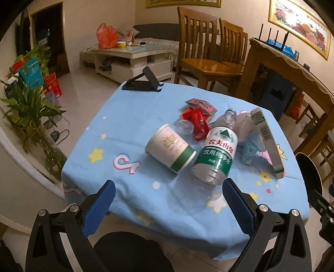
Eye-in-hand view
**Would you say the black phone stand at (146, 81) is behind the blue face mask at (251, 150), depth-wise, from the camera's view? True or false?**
true

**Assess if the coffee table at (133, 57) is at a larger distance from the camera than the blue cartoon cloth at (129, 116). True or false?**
true

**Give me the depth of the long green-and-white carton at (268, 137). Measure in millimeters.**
approximately 207 mm

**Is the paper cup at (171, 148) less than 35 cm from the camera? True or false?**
true

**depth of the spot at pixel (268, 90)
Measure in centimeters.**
approximately 109.0 cm

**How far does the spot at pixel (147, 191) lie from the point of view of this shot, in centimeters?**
approximately 21.1 cm

